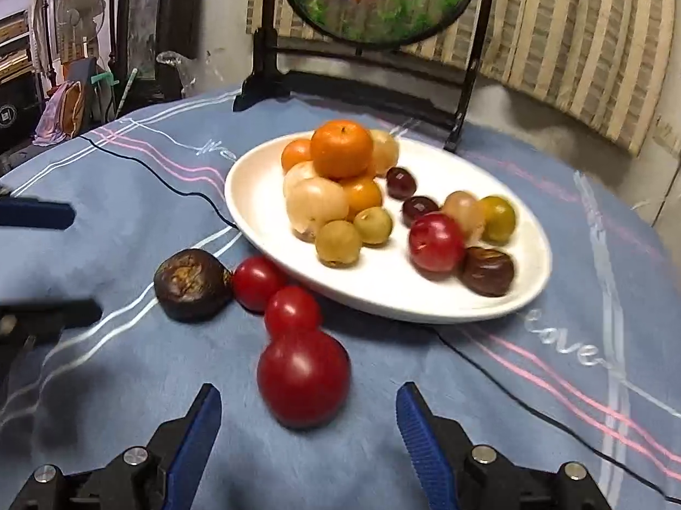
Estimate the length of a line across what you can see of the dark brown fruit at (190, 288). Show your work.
True span ≈ 4.2 cm
Opposite edges: (162, 308), (223, 265)
Span in the image = sqrt((223 - 162)^2 + (308 - 265)^2) = 75 px
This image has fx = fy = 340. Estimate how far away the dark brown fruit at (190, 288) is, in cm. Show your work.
Distance from the camera = focal length * true span / span in the image = 340 * 4.2 / 75 = 19.0 cm
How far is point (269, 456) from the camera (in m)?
0.14
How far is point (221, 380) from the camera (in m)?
0.16
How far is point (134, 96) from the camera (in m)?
1.33
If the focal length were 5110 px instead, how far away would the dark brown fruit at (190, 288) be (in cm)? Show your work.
Distance from the camera = focal length * true span / span in the image = 5110 * 4.2 / 75 = 286.2 cm
